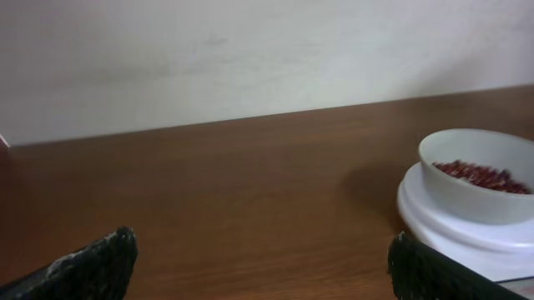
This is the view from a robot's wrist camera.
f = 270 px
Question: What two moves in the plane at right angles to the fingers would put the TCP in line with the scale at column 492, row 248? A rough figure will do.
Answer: 20 centimeters right and 11 centimeters down.

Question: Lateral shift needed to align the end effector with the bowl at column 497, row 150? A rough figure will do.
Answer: Close to 26 centimeters right.

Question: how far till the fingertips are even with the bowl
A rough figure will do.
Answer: About 20 centimeters along the axis.

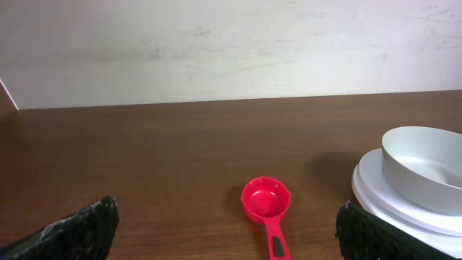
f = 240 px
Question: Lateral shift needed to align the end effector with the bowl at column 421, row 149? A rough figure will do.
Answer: Close to 26 centimeters right.

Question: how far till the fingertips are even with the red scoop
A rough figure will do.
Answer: About 17 centimeters along the axis.

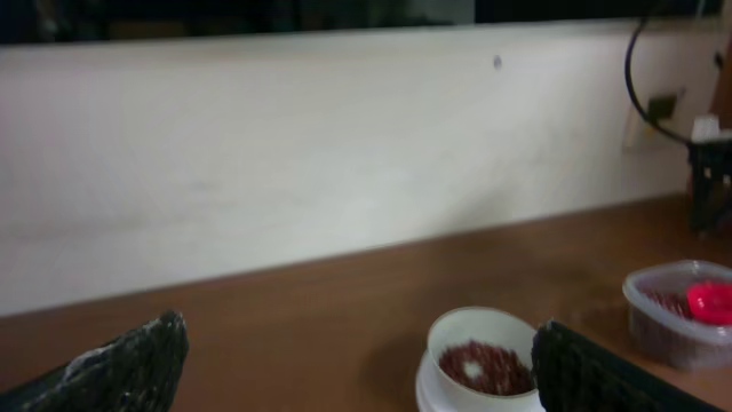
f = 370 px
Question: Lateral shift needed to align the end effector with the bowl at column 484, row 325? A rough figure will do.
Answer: Close to 13 centimeters right.

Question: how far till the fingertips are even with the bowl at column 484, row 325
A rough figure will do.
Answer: About 25 centimeters along the axis.

